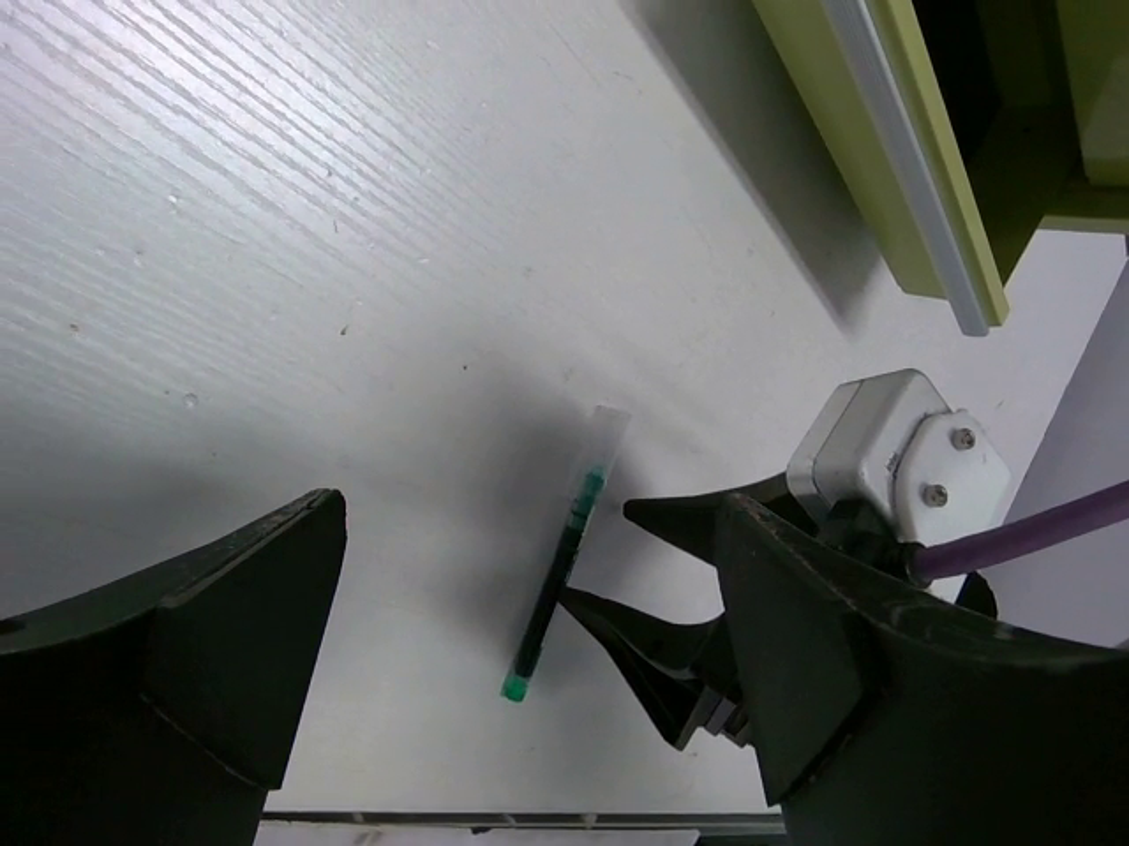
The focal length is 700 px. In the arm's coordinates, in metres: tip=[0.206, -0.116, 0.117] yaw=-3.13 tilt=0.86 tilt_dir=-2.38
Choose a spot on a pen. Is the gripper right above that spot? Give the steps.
Pen: pixel (554, 578)
Where the gripper would land: (324, 397)
Error right in the image ~ 0.095 m
Error up in the image ~ -0.104 m
Image right, in the arm's axes = (cos(yaw), sin(yaw)) = (cos(-3.13), sin(-3.13)) = (-1.000, -0.012)
Image up, in the arm's axes = (-sin(yaw), cos(yaw)) = (0.012, -1.000)
Move = error right * image right + error up * image up = 0.095 * (-1.000, -0.012) + (-0.104) * (0.012, -1.000) = (-0.096, 0.103) m
New position = tip + move = (0.206, -0.116) + (-0.096, 0.103) = (0.110, -0.013) m
Length of the move = sqrt((-0.096)**2 + 0.103**2) = 0.141 m
Lined up (within 0.02 m)? 0.141 >= 0.02, so no
